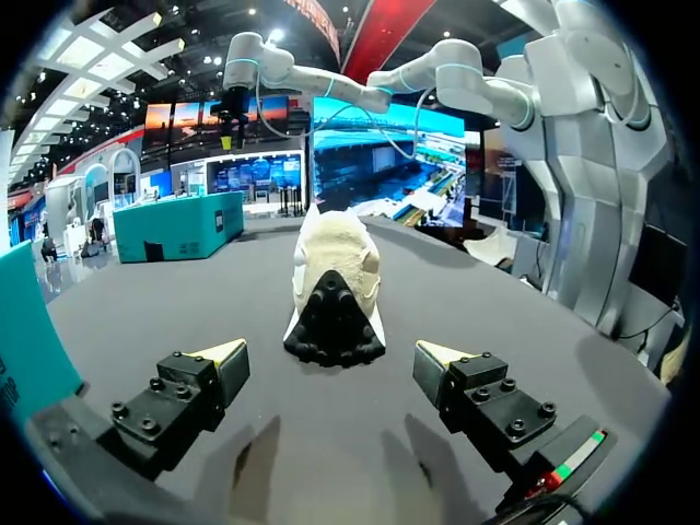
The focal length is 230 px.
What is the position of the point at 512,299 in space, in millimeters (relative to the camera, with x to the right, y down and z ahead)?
(254, 56, 276)

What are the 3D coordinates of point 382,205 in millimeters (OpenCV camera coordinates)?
(430, -623, 2458)

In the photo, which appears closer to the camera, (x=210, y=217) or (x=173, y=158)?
(x=210, y=217)

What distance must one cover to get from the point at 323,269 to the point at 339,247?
2.0 centimetres

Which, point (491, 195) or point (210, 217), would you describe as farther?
point (491, 195)

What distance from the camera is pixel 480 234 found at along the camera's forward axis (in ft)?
11.353

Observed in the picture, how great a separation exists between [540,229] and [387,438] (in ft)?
4.978

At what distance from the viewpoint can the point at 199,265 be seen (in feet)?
1.372

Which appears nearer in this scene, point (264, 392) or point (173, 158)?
point (264, 392)

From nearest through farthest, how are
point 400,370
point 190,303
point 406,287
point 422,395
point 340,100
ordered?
point 422,395, point 400,370, point 190,303, point 406,287, point 340,100

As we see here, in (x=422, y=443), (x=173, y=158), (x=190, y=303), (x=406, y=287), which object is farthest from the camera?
(x=173, y=158)

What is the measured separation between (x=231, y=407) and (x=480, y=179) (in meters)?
5.730

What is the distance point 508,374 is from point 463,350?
0.176 feet

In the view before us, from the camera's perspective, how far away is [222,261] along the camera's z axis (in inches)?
17.39

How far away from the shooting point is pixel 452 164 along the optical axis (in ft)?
7.937

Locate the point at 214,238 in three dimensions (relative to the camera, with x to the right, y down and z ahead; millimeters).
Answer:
(-313, -56, 504)

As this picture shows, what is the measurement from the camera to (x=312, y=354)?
0.183 metres

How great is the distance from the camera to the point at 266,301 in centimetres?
29.0

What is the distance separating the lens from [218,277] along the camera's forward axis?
0.360 meters

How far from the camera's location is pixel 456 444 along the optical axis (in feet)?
0.323

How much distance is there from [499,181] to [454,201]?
2534mm

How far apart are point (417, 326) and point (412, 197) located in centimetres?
250.3

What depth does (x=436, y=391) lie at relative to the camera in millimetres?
77
